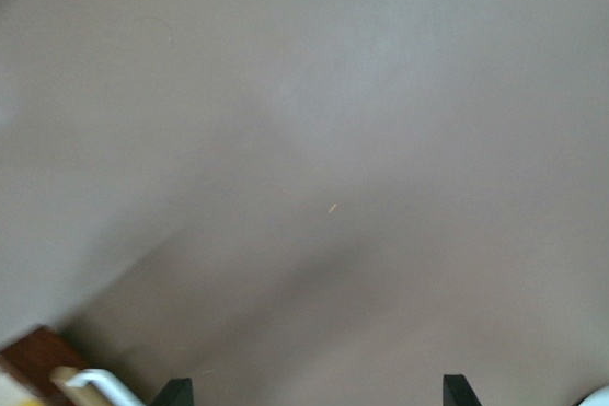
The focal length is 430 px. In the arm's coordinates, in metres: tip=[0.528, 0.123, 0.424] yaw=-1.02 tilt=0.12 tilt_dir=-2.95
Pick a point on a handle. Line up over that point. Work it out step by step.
Handle: pixel (104, 384)
Going straight down, the gripper lands at: (348, 203)
Error right in the image ≈ -0.281 m
Error up in the image ≈ -0.188 m
Image right, in the arm's axes = (cos(yaw), sin(yaw)) = (cos(-1.02), sin(-1.02)) = (0.523, -0.852)
Image up, in the arm's axes = (-sin(yaw), cos(yaw)) = (0.852, 0.523)
Move = error right × image right + error up × image up = -0.281 × (0.523, -0.852) + (-0.188) × (0.852, 0.523) = (-0.307, 0.141) m
Goal = tip + move = (0.528, 0.123) + (-0.307, 0.141) = (0.221, 0.264) m
Length of the move = √((-0.307)² + 0.141²) = 0.338 m
Lined up to begin with (within 0.02 m)? 0.338 ≥ 0.02, so no
